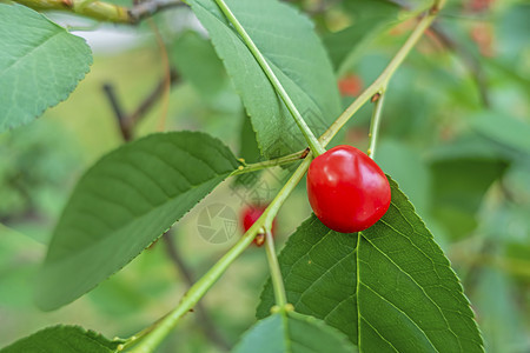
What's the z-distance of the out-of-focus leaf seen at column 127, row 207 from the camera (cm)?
I'd say 18.7 centimeters.
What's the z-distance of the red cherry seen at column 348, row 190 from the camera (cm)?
I'd say 14.4 centimeters.
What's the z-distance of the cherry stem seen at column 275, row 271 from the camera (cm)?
I'd say 14.2 centimeters.
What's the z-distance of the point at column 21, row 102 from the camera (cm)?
I'd say 14.9 centimeters.
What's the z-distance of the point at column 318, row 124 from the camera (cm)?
I'd say 17.4 centimeters.
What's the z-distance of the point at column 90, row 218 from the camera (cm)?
I'd say 19.7 centimeters.
